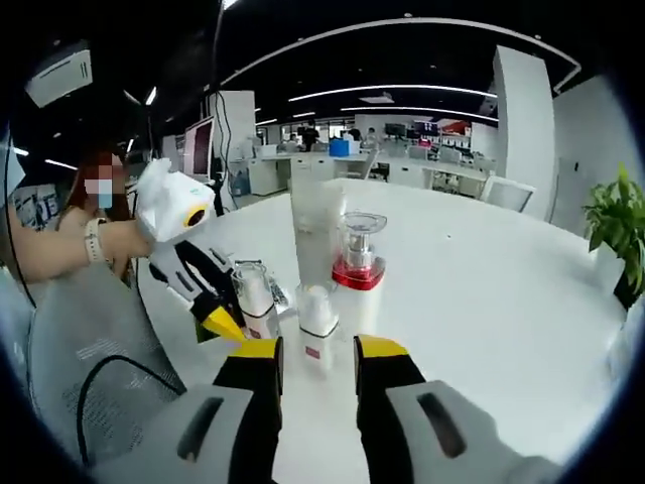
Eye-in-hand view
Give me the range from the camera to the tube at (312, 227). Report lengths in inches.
~7.3 inches.

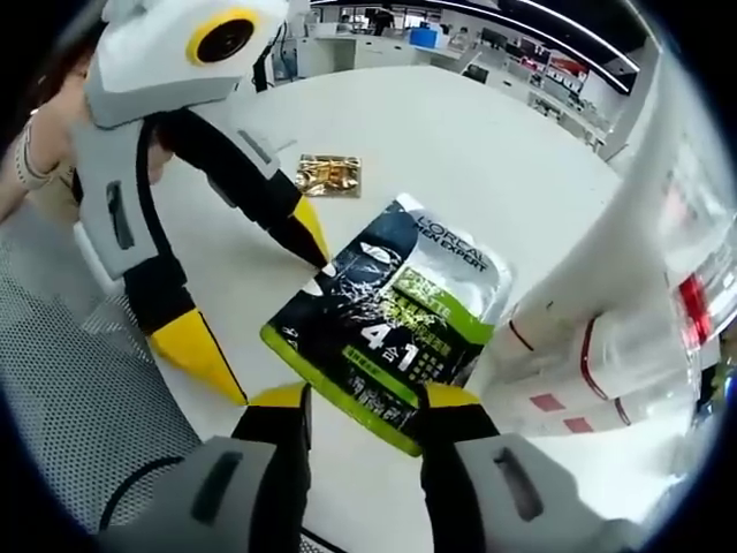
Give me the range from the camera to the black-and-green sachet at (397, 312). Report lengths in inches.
~5.7 inches.

